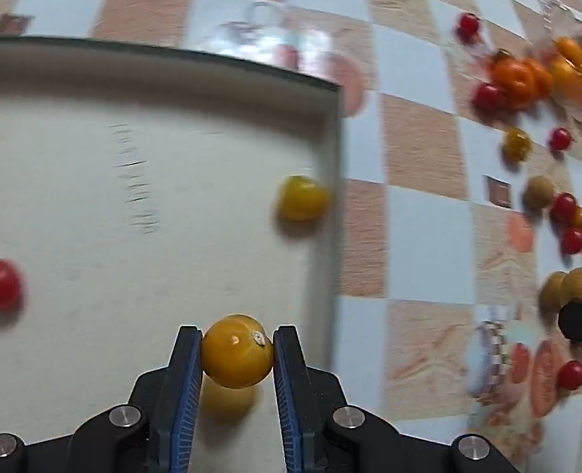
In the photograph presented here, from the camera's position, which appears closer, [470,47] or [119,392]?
[119,392]

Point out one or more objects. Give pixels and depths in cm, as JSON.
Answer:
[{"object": "checked tablecloth", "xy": [428, 151], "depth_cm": 25.3}, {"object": "shallow white tray", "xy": [154, 57], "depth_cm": 18.9}, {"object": "yellow cherry tomato", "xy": [235, 353], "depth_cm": 11.0}, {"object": "red cherry tomato", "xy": [0, 284], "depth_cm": 14.7}]

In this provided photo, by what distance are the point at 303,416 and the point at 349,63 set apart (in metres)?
0.236

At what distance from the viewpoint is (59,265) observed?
0.567ft

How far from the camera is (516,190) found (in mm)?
269

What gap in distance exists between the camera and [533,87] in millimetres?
267

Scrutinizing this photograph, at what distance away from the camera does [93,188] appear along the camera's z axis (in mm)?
187

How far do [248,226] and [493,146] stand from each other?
0.196 meters

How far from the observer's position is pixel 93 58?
0.185 metres

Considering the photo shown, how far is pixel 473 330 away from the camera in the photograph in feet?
0.750

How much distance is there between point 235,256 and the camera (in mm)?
199

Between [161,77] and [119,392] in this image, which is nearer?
[119,392]

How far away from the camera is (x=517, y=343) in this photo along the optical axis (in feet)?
0.774

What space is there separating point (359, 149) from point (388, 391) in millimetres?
138

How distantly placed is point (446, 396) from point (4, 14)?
37.3cm

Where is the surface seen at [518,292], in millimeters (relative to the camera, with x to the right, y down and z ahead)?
(155, 37, 246)

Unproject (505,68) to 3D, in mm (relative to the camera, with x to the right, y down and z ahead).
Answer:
(170, -127, 267)

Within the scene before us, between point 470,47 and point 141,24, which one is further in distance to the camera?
point 470,47
